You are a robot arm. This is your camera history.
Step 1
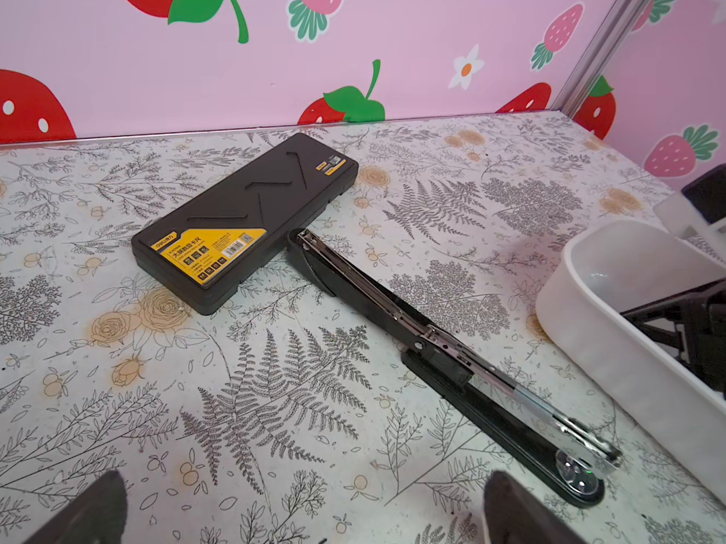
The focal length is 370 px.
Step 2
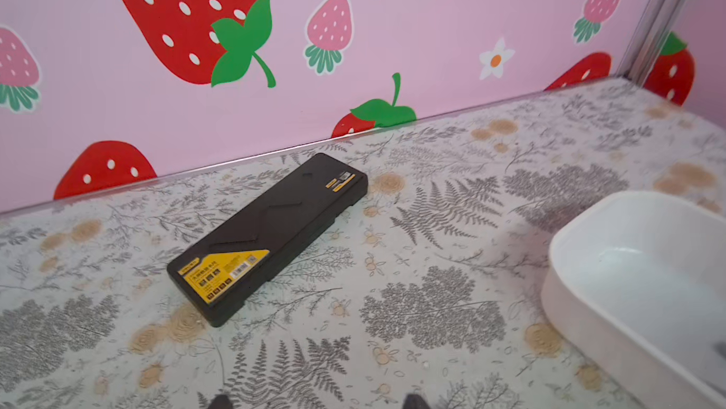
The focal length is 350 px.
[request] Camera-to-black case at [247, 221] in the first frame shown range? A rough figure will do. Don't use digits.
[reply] Thirty-four centimetres.
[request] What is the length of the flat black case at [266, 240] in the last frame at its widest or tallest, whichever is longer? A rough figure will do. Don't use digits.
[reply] Twenty-four centimetres.
